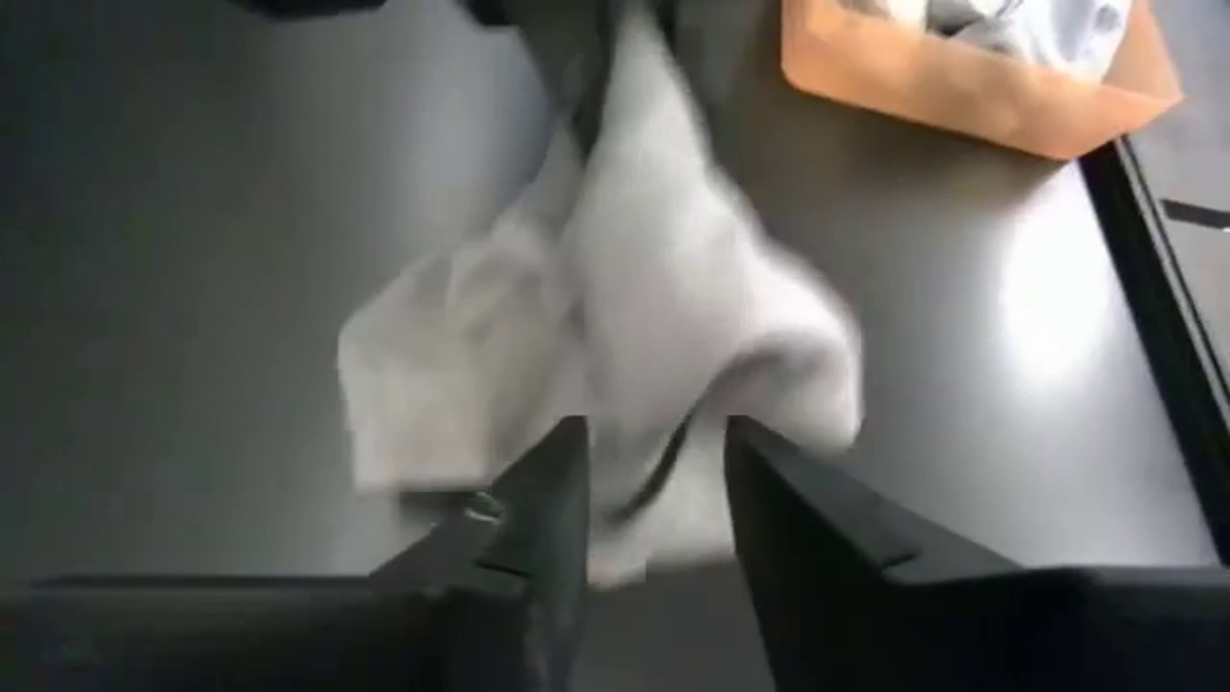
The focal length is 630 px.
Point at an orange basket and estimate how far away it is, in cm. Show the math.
Position in the image: (865, 60)
Endpoints: (788, 79), (1177, 79)
Size in pixels = 1177 - 788 = 389 px
Real size ≈ 25.3 cm
Distance from the camera = focal length * real size / size in pixels = 630 * 25.3 / 389 = 41.0 cm
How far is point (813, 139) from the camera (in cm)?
40.9
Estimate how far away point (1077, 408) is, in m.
0.369
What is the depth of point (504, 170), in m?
0.346
